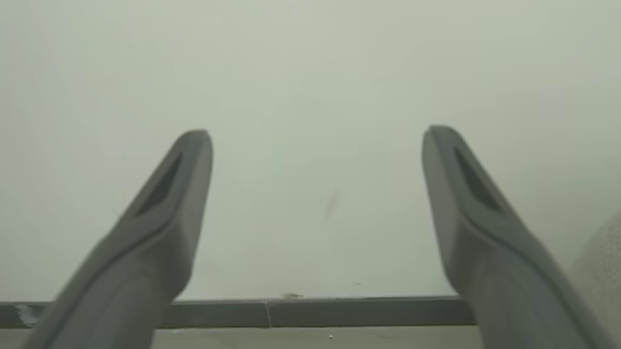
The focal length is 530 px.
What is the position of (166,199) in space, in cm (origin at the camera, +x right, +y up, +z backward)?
(-2.5, -0.4, -9.3)

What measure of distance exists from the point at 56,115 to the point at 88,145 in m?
0.052

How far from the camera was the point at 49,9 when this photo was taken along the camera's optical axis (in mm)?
573

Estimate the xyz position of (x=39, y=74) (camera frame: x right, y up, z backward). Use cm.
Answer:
(-31.9, 11.8, -61.2)

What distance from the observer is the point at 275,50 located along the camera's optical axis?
0.570 meters

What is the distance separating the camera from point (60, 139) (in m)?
0.653

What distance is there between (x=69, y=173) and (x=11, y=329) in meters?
0.319

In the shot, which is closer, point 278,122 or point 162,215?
point 162,215

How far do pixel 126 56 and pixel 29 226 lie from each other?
30.8 centimetres

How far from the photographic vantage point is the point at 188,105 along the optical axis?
61.2 cm

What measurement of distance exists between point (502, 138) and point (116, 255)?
1.867 ft

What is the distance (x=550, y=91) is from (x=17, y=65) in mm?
597

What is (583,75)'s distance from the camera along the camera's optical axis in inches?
21.59

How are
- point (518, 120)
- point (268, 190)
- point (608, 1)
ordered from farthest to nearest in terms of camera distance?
point (268, 190), point (518, 120), point (608, 1)

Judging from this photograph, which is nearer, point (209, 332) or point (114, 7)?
point (114, 7)

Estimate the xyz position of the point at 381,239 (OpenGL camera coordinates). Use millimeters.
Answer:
(90, -82, -679)

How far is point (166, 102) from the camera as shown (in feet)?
2.014

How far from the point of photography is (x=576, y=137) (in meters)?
0.583

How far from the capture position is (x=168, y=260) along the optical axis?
88mm

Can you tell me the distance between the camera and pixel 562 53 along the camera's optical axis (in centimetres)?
53.9

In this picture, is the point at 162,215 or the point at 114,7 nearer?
the point at 162,215

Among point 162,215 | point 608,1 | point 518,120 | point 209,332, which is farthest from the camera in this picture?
point 209,332

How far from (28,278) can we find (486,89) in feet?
2.241
